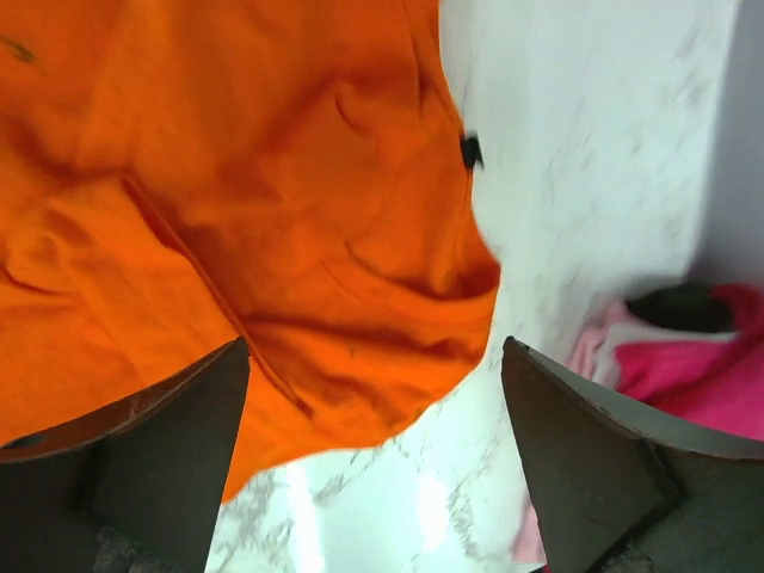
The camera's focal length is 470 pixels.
Operator: The magenta cloth at column 704, row 382 would linger in the frame longest under a pan in which direction, left or right?
Robot: Right.
Operator: Seen from the camera, to align the gripper with the marble at column 587, row 98, should I move the marble at column 587, row 98 left or right?
Robot: Left.
